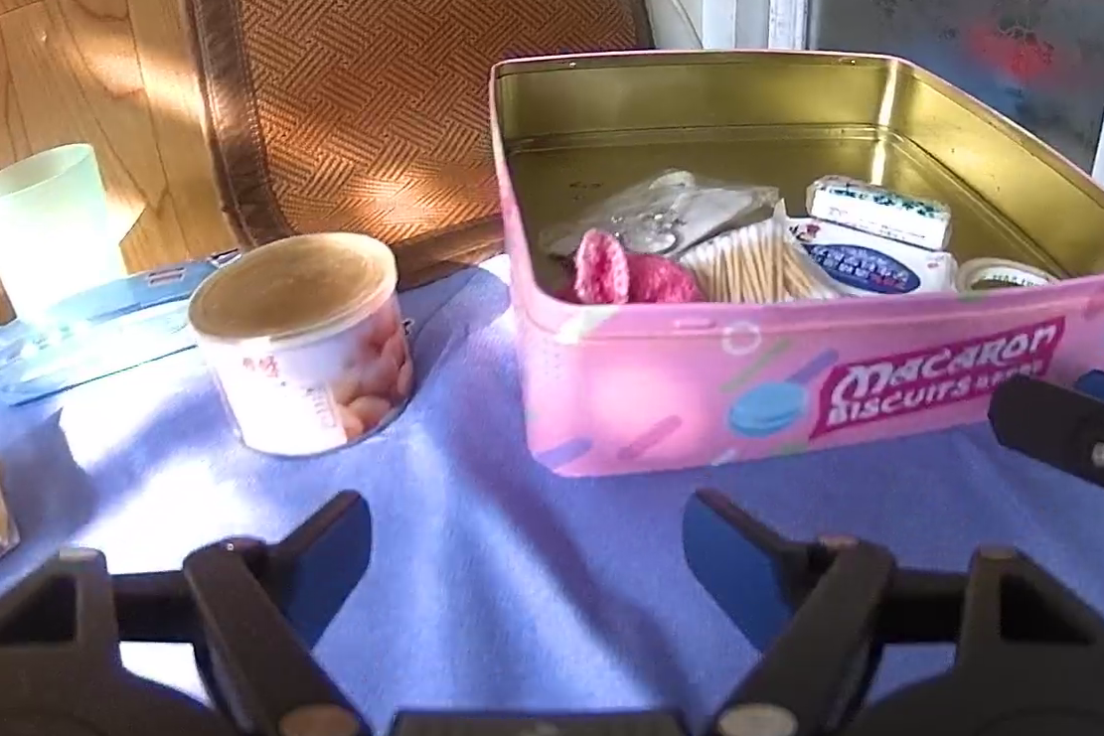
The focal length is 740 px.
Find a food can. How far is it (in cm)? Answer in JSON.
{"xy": [302, 343], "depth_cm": 25.1}
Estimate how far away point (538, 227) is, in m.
0.408
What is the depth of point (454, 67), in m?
0.524
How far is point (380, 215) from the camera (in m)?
0.452
